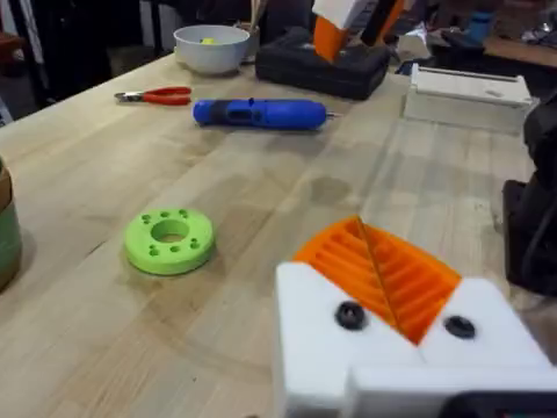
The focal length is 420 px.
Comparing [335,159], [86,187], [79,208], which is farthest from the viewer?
[335,159]

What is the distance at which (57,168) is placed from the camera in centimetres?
53.8

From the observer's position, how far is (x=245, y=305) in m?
0.37

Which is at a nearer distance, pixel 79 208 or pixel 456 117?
pixel 79 208

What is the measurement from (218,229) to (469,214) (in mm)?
297

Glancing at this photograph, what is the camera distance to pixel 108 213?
46.8cm

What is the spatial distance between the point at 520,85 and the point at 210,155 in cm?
55.4

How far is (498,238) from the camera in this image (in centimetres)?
48.0

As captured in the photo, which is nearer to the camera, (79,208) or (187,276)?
(187,276)

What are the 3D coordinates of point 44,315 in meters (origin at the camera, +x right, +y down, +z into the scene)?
(-0.198, 0.090, 0.346)

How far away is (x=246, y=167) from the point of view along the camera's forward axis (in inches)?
22.47

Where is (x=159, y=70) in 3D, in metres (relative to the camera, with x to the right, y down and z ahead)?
(-0.249, -0.289, 0.874)

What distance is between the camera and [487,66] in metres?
1.52

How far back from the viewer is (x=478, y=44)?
58.17 inches

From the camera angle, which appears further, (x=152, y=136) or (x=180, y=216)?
(x=152, y=136)

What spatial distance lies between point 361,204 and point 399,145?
18.5 cm

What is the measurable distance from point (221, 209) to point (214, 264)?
0.09m

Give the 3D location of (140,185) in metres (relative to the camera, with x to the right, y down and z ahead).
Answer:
(-0.172, -0.030, 0.519)

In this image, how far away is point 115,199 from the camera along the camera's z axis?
49.0 centimetres

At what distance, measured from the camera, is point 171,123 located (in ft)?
2.20

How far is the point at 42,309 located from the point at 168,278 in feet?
0.36

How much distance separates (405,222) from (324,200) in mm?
97

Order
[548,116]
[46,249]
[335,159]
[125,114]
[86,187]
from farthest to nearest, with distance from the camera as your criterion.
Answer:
[125,114], [335,159], [86,187], [46,249], [548,116]
